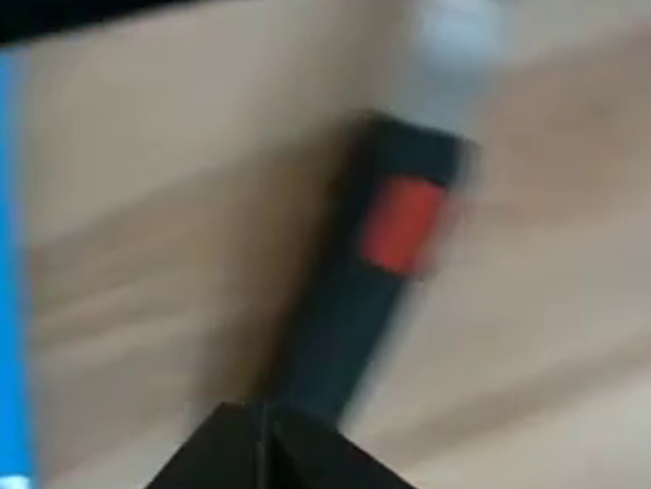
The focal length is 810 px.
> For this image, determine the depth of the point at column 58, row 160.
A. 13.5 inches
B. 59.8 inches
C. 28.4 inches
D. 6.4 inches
D
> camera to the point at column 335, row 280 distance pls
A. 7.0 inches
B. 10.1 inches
A
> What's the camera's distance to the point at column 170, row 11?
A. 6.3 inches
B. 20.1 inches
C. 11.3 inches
A
